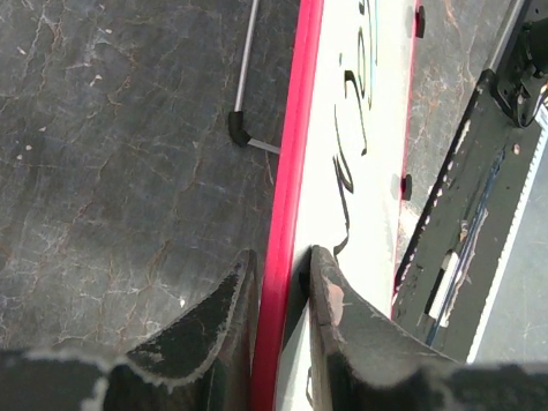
**please estimate depth for the spot at x=448, y=263
a. 81.7 centimetres
b. 47.6 centimetres**
b

**Please tell me the depth of the spot at x=466, y=50 as seen from the camera.
a. 26.3 centimetres
b. 103.3 centimetres
c. 204.6 centimetres
d. 52.2 centimetres**
d

**What's the distance from my viewpoint to the spot at x=242, y=376?
a. 4.8 centimetres
b. 9.1 centimetres**
b

